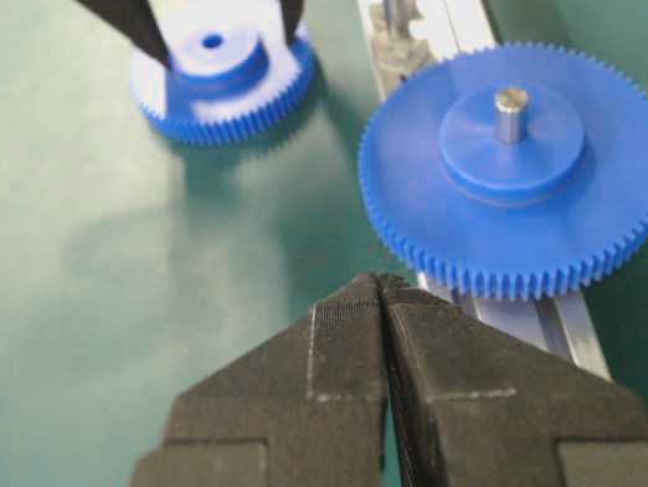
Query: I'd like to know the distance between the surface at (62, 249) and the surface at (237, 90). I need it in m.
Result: About 0.115m
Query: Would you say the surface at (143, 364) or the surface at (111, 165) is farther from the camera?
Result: The surface at (111, 165)
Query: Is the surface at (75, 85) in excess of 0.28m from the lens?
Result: Yes
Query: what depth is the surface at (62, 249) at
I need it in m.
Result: About 0.387m
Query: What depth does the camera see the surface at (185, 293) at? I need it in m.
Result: About 0.358m
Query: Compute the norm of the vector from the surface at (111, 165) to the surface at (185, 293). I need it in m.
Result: About 0.094m
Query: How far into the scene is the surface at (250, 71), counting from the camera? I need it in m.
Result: About 0.406m
